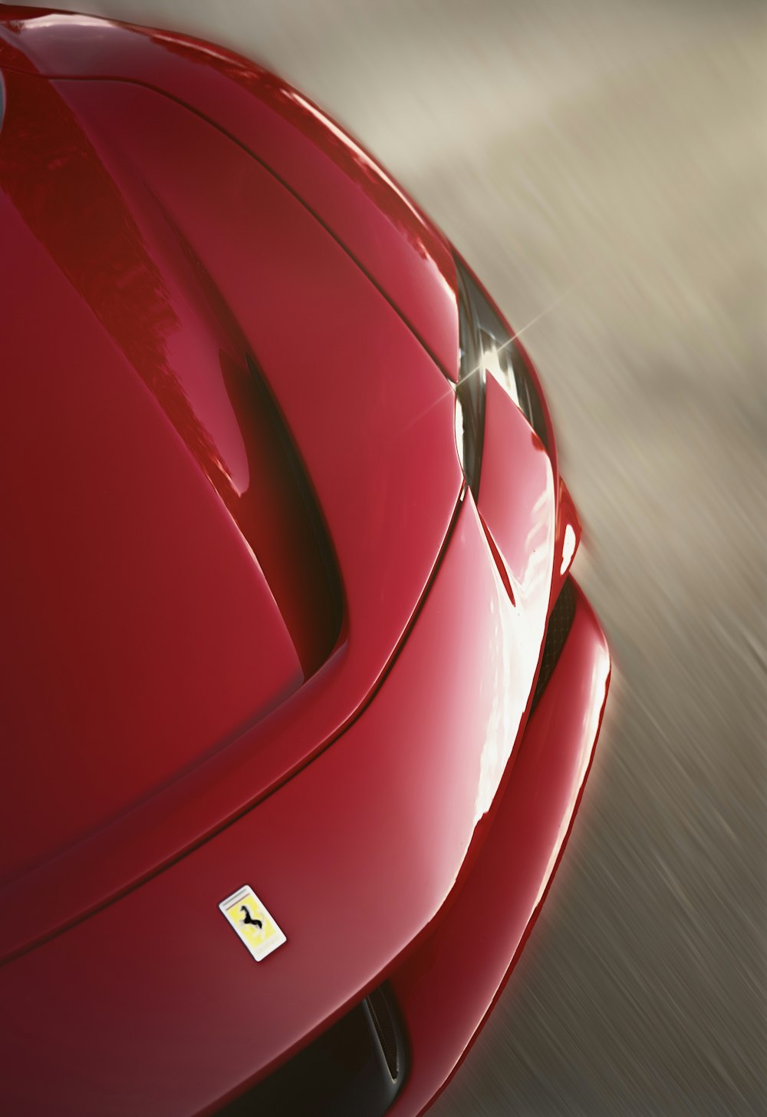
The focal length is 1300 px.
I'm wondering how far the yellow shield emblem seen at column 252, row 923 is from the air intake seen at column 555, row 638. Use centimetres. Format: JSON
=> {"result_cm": 61.2}
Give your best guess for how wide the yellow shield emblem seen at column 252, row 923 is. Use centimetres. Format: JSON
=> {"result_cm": 4.1}
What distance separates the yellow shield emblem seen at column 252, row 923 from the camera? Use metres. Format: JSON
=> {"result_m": 1.436}
